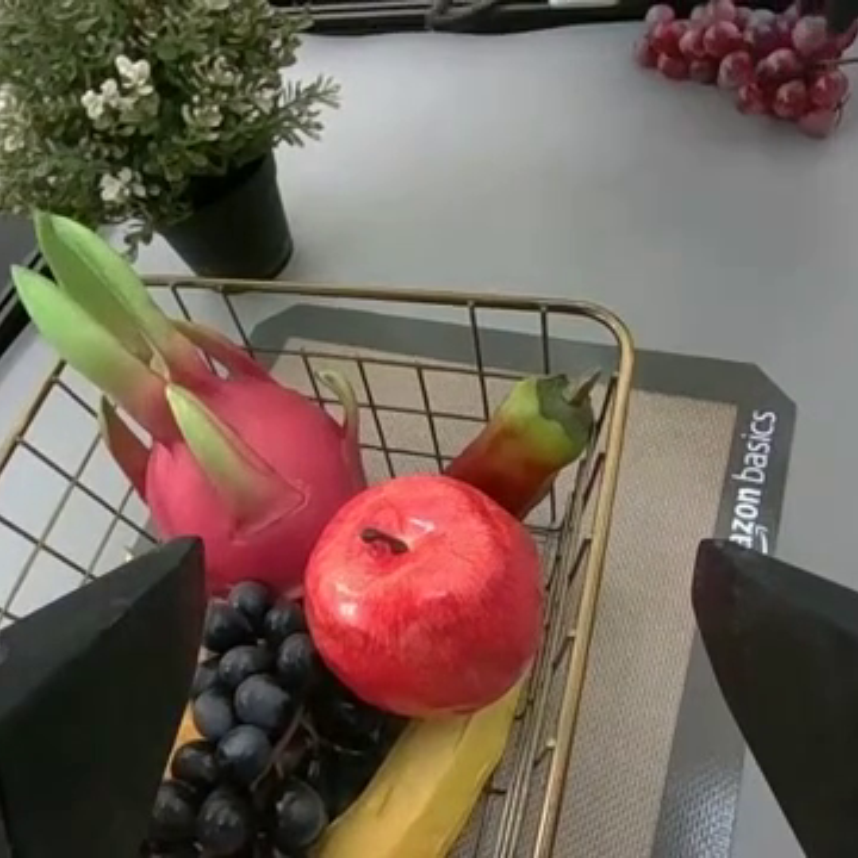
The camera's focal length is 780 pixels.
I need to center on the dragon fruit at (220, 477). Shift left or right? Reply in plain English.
Relative to the end effector, the dragon fruit at (220, 477) falls on the left.
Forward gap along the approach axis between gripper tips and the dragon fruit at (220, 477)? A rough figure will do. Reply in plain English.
Only counting the approach direction, the dragon fruit at (220, 477) is forward of the fingertip plane by 16 cm.
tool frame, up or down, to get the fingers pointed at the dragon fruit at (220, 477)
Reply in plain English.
To aim directly at the dragon fruit at (220, 477), the end effector must shift, in its own frame, down.
